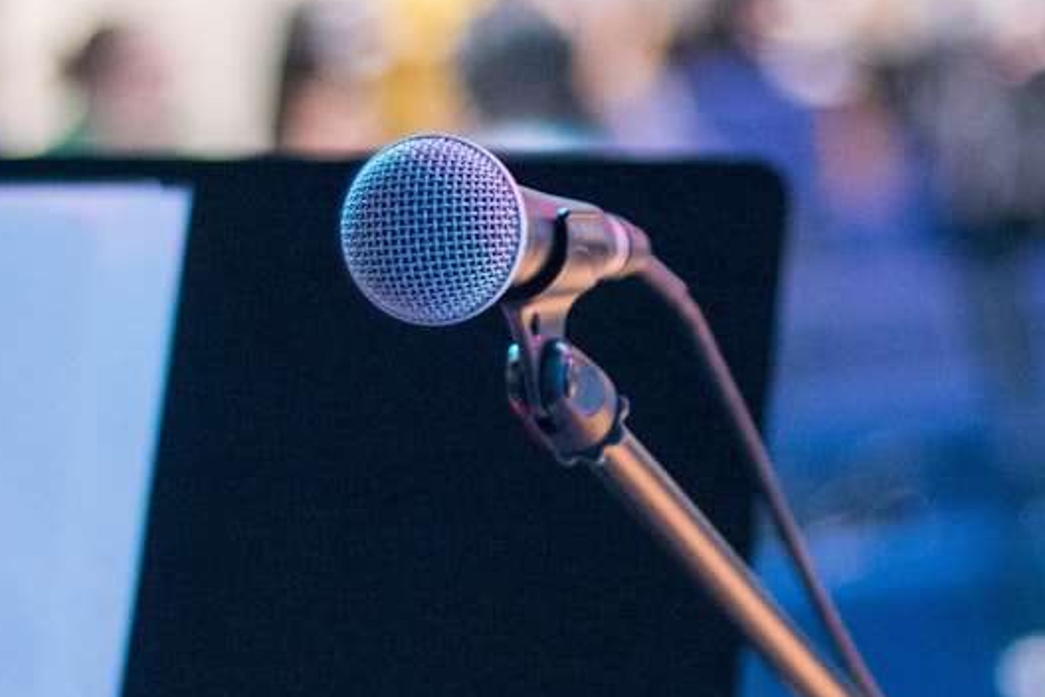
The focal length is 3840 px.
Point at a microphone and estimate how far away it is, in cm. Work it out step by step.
Location: (470, 236)
Endpoints: (343, 220), (648, 256)
Size in pixels = √((648 - 343)² + (256 - 220)²) = 307 px
Real size ≈ 8.4 cm
Depth = focal length · real size / size in pixels = 3840 · 8.4 / 307 = 105.1 cm
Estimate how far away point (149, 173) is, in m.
1.33
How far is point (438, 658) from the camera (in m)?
1.28
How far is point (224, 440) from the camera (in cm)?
130.7
